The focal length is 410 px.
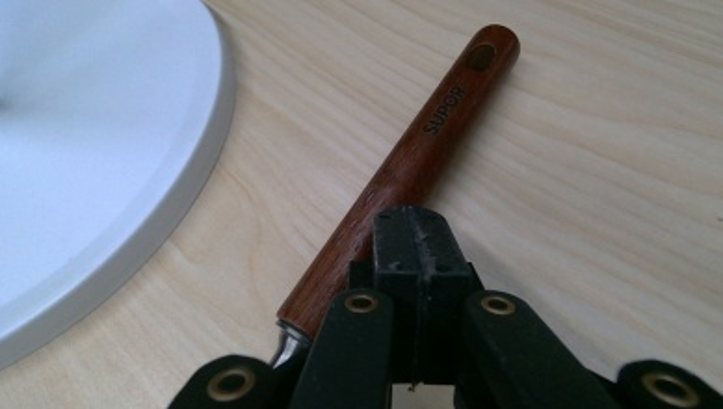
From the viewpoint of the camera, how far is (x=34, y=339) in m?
0.121

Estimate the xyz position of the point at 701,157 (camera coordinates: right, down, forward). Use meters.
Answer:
(0.105, -0.015, 0.123)

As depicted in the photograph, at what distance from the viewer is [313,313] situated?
8.8cm

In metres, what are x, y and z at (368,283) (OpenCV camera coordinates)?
(0.002, 0.016, 0.082)

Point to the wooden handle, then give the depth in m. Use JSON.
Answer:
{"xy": [428, 144], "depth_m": 0.115}

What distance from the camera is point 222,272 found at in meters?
0.128

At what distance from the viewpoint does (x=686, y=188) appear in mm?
118

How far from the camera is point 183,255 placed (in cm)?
13.3

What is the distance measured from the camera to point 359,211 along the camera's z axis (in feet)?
0.317

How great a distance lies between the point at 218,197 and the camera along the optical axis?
14.3 centimetres

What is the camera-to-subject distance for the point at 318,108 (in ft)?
0.515

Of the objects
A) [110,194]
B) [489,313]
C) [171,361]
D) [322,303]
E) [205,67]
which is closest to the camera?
[489,313]

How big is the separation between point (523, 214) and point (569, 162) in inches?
0.99

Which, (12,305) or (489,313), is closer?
(489,313)

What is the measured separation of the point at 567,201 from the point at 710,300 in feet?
0.139

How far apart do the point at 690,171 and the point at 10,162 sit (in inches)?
9.24

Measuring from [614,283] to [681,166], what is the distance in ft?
0.152

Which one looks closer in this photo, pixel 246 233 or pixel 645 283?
pixel 645 283
